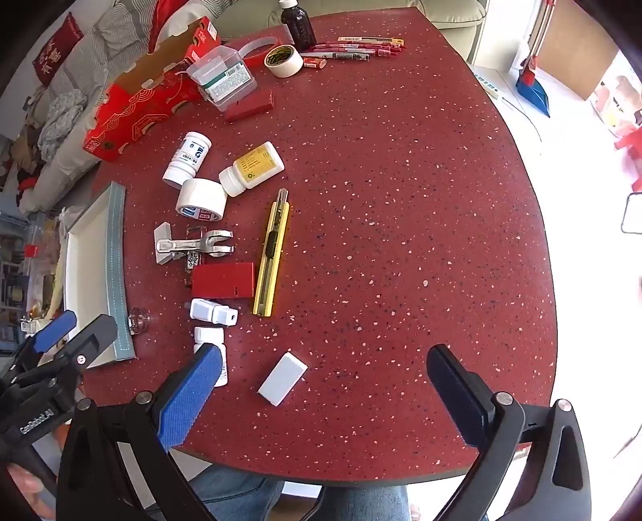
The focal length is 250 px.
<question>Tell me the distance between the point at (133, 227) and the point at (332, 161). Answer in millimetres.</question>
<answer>306 millimeters</answer>
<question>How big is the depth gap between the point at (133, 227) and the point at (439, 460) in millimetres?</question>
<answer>116 millimeters</answer>
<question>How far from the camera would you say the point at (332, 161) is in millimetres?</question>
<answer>237 millimeters</answer>
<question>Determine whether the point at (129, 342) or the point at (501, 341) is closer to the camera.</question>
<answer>The point at (501, 341)</answer>
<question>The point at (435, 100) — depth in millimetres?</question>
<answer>225 millimeters</answer>
